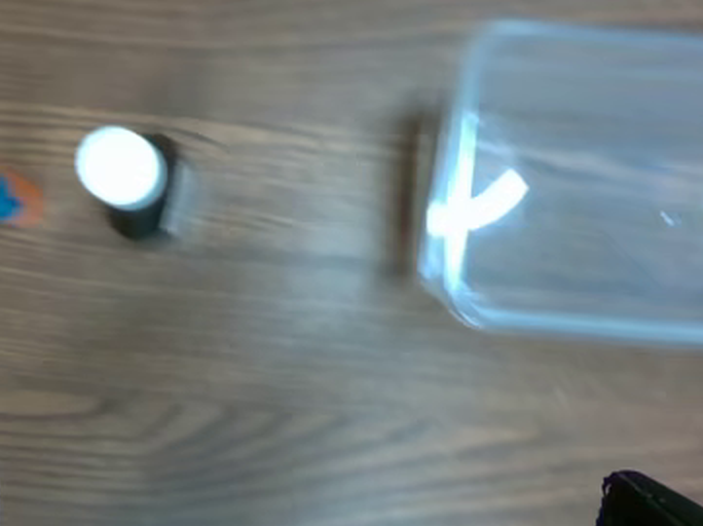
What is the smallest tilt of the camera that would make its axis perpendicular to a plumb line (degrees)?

approx. 82°

